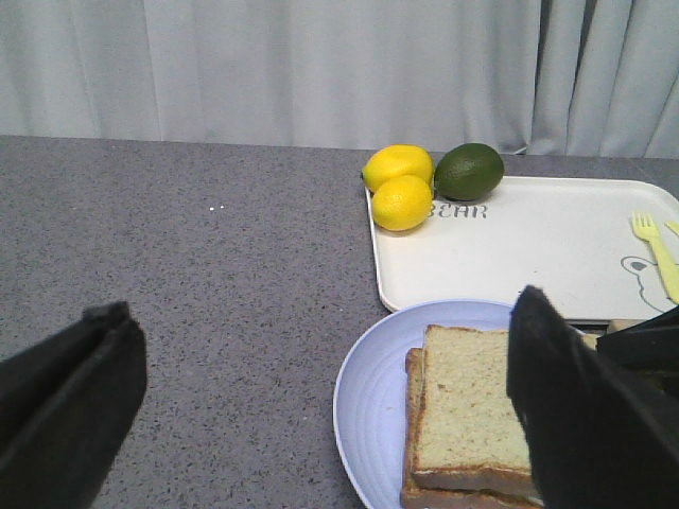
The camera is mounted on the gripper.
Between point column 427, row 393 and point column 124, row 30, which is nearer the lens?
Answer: Point column 427, row 393.
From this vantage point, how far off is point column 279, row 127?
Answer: 73.4 centimetres.
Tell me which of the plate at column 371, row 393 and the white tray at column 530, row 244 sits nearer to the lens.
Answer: The plate.
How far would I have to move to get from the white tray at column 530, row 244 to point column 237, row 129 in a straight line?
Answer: 41.9 centimetres.
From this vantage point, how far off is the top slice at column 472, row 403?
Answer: 34.9 centimetres.
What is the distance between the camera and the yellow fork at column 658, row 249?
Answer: 55.8 centimetres.
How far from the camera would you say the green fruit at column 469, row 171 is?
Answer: 59.5 centimetres.
